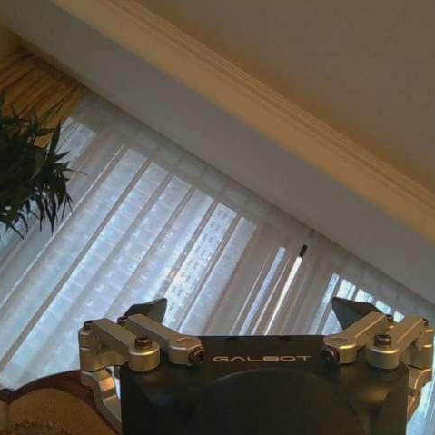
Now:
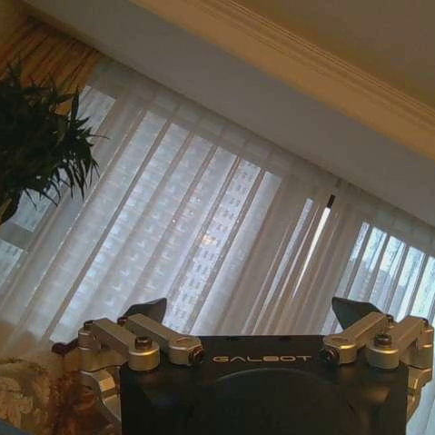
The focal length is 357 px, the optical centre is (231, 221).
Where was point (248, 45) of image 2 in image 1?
[233, 99]
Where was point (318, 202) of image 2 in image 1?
[290, 250]
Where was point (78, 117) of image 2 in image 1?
[57, 150]
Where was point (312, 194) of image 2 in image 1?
[285, 243]
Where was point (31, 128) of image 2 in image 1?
[6, 159]
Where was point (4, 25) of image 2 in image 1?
out of view
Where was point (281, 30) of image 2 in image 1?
[265, 88]
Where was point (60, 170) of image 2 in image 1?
[31, 202]
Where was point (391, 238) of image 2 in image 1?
[360, 291]
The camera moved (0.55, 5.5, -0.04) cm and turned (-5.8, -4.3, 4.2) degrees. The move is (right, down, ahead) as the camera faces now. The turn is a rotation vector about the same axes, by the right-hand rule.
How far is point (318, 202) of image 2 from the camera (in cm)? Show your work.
Same point in image 1: (290, 250)
Lens distortion: small
With the camera's turn undone = (290, 250) rotated by (5.8, 4.3, -4.2) degrees = (318, 209)
Disparity in y = 209 - 202 = 7 px, too small to triangulate
Depth ≈ 260.0 cm
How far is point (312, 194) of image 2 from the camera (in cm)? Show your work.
Same point in image 1: (285, 243)
Lens distortion: small
With the camera's turn undone = (285, 243) rotated by (5.8, 4.3, -4.2) degrees = (313, 202)
Disparity in y = 202 - 194 = 8 px, too small to triangulate
Depth ≈ 260.0 cm
